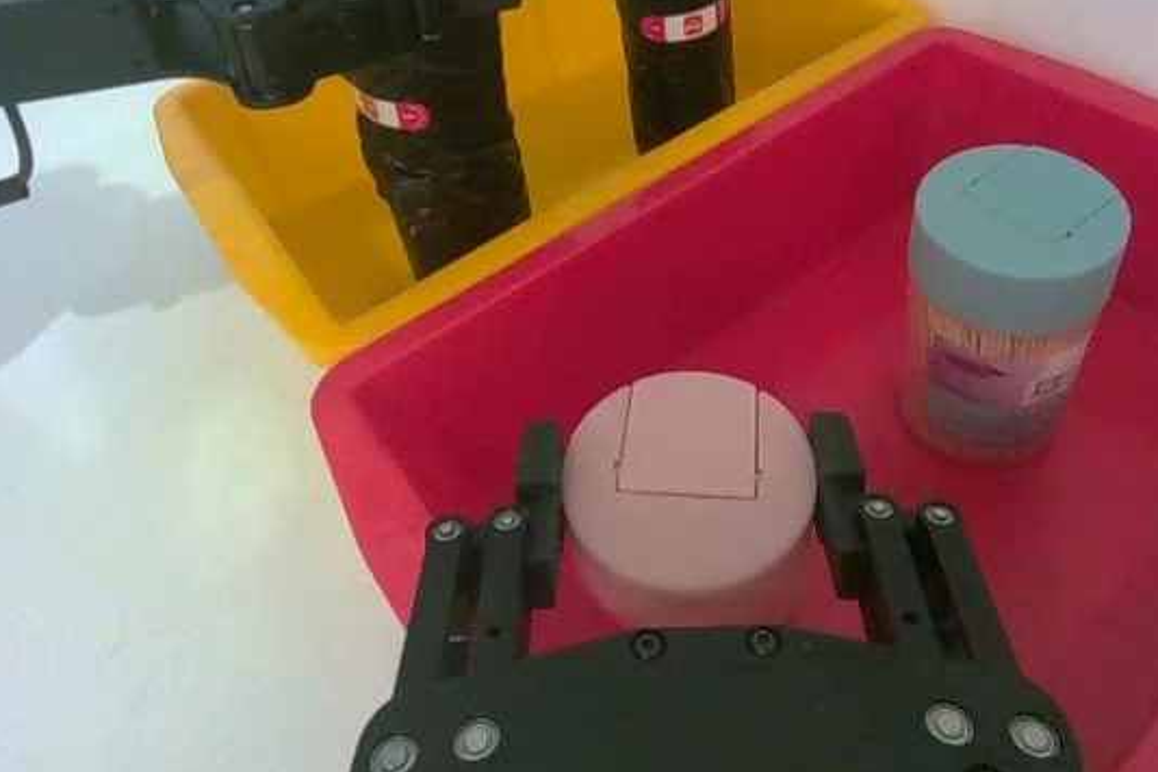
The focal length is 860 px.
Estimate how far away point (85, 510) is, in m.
0.28
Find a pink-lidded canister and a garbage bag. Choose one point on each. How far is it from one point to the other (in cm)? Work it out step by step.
Pink-lidded canister: at (684, 499), depth ≈ 15.6 cm
Garbage bag: at (423, 109), depth ≈ 25.5 cm
Difference in the image plane ≈ 11.6 cm
Depth difference = 25.5 − 15.6 = 9.9 cm
Straight-line distance = √(difference in the image plane² + depth difference²) = √(11.6² + 9.9²) = 15.3 cm
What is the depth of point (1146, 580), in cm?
21.4
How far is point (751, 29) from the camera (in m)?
0.38
